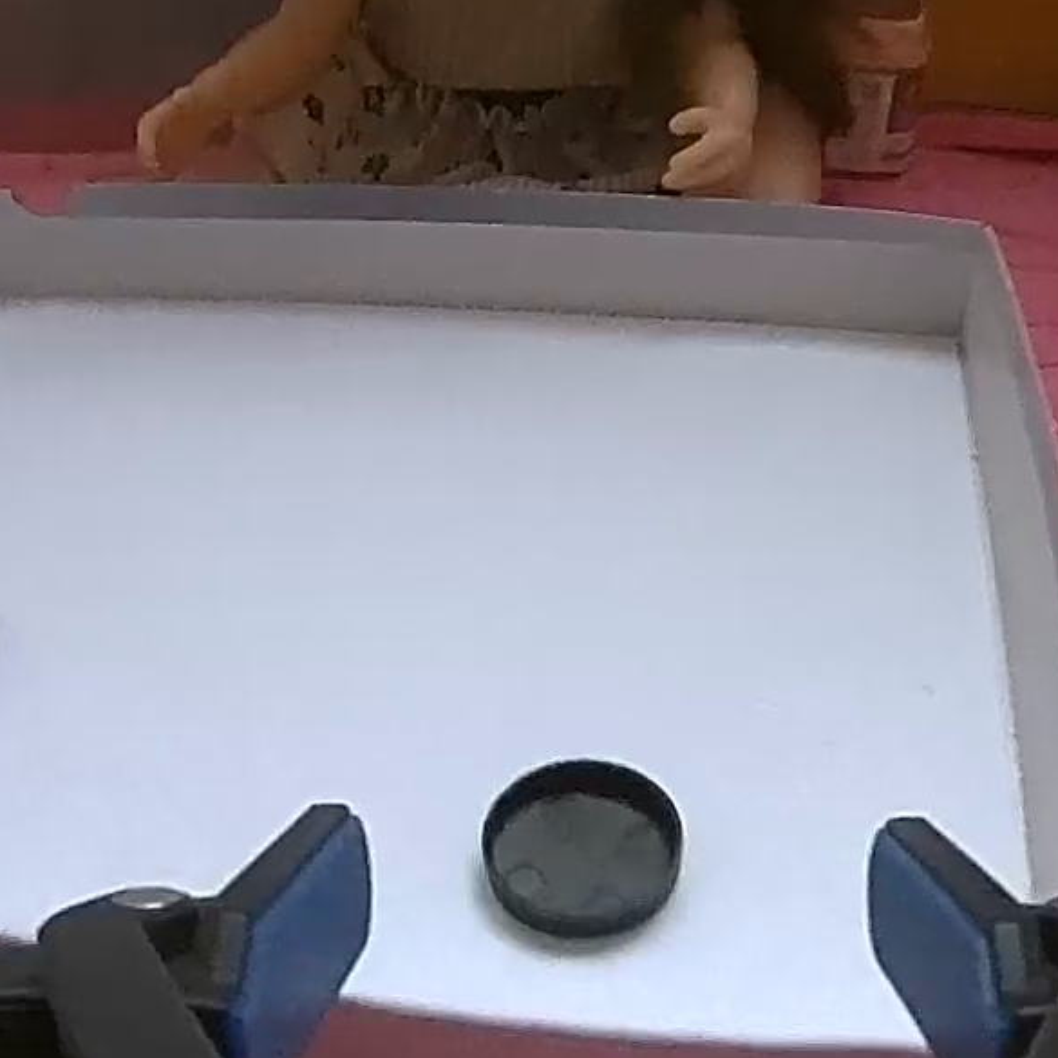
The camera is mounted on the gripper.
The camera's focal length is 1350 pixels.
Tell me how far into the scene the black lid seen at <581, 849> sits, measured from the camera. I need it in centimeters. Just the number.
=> 22.5
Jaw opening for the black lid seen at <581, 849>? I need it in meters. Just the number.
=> 0.034
